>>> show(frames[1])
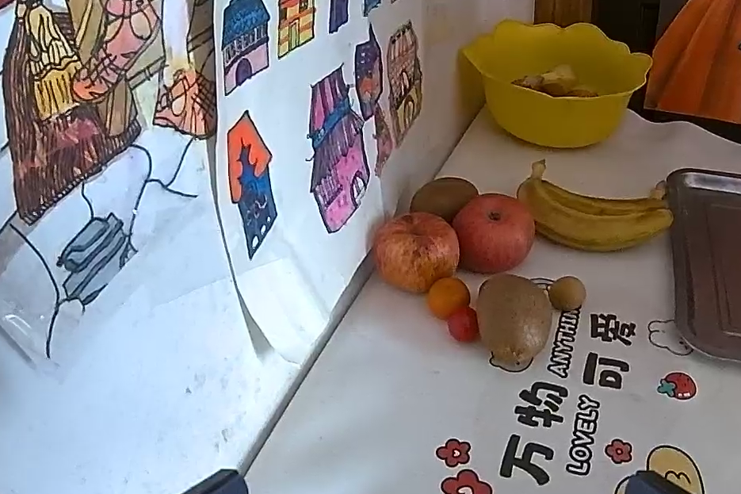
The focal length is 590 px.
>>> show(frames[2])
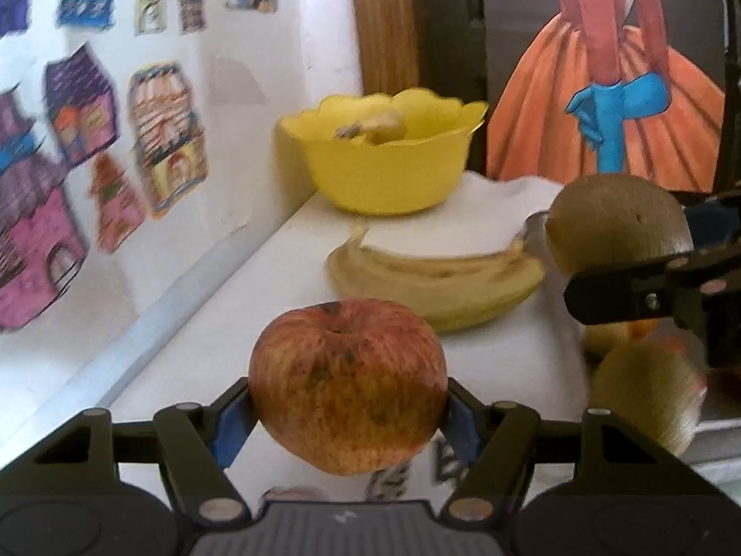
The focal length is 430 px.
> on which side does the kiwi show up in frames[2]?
right
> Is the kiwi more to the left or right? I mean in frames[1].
right
